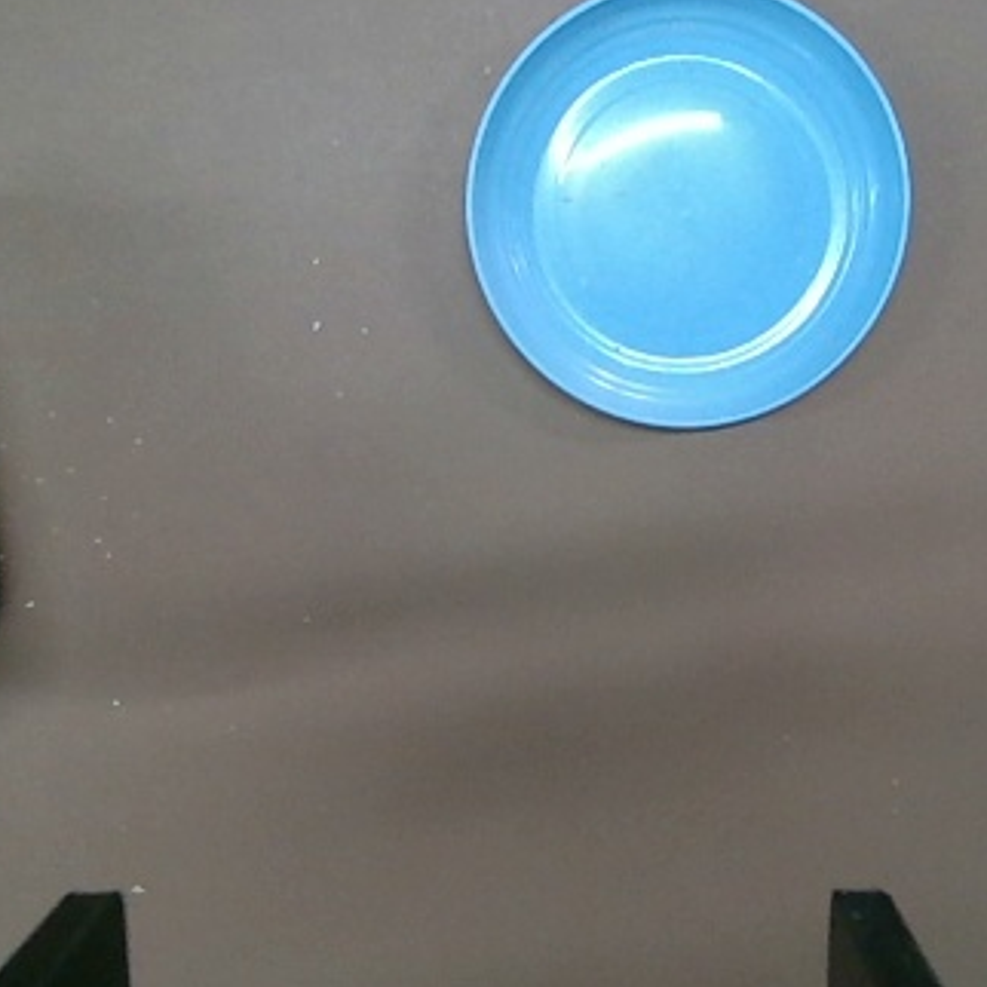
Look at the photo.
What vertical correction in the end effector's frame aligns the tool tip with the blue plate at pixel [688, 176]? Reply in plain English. Move 6.4 inches up.
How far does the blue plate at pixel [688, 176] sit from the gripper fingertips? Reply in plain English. Something like 17.1 inches.
